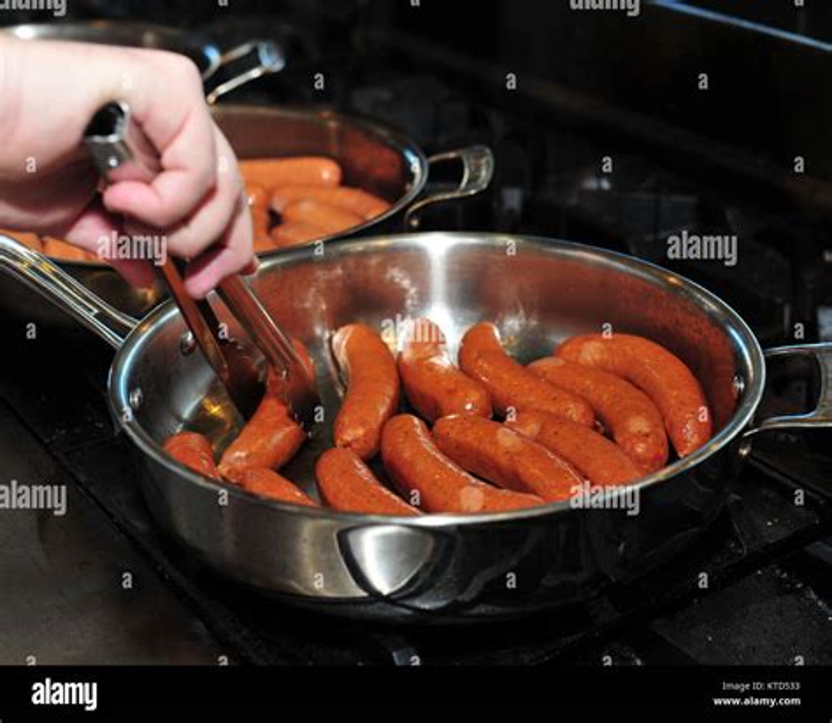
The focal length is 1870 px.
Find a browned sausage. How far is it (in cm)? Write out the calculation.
Pixel: (437, 474)
Edges: (381, 441), (532, 506)
Apparent size = √((532 - 381)² + (506 - 441)²) = 164 px
Real size ≈ 7.8 cm
Distance = focal length × real size / apparent size = 1870 × 7.8 / 164 = 88.9 cm
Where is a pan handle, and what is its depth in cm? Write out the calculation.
Pixel: (467, 183)
Edges: (404, 225), (490, 150)
Apparent size = √((490 - 404)² + (225 - 150)²) = 114 px
Real size ≈ 7.2 cm
Distance = focal length × real size / apparent size = 1870 × 7.2 / 114 = 118.1 cm
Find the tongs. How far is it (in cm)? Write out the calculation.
Pixel: (236, 292)
Edges: (95, 116), (309, 429)
Apparent size = √((309 - 95)² + (429 - 116)²) = 379 px
Real size ≈ 18.4 cm
Distance = focal length × real size / apparent size = 1870 × 18.4 / 379 = 90.8 cm
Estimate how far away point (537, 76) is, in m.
1.456
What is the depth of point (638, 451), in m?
0.921
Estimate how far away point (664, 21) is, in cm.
129.2
